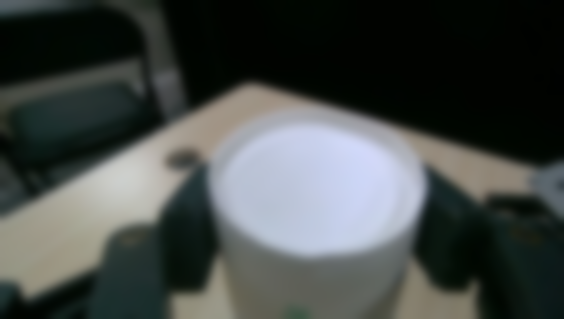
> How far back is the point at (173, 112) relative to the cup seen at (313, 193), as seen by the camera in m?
1.69
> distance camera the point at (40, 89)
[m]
1.22
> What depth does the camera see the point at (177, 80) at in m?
1.75
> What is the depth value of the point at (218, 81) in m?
1.43
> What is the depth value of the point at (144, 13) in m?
1.46
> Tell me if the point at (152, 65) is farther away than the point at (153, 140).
Yes
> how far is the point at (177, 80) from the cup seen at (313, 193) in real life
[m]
1.85
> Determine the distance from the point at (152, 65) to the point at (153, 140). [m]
1.39
